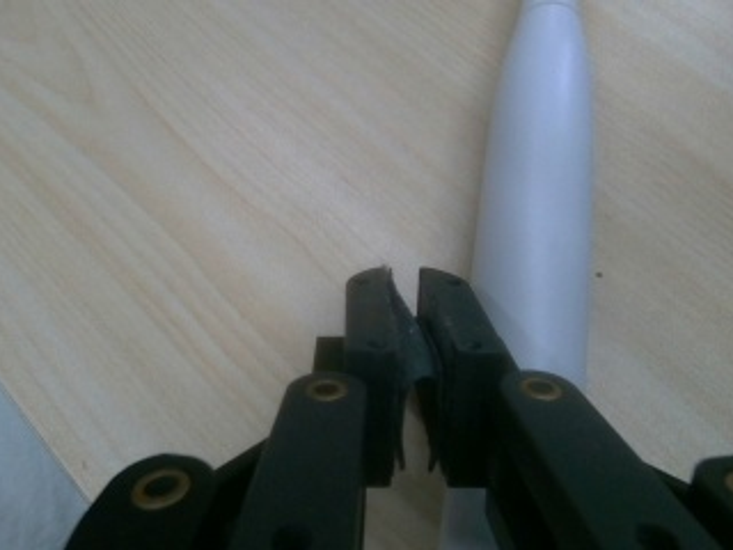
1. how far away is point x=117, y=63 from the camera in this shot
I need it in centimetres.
14.8 cm
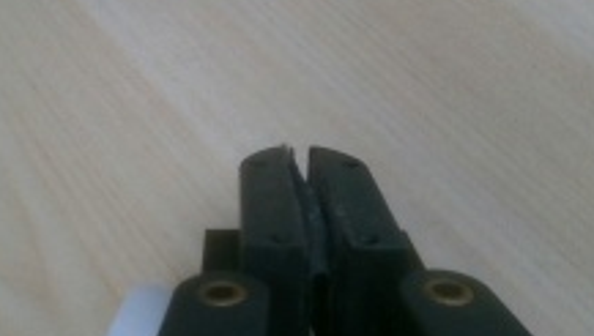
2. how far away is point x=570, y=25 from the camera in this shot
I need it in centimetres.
15.7 cm
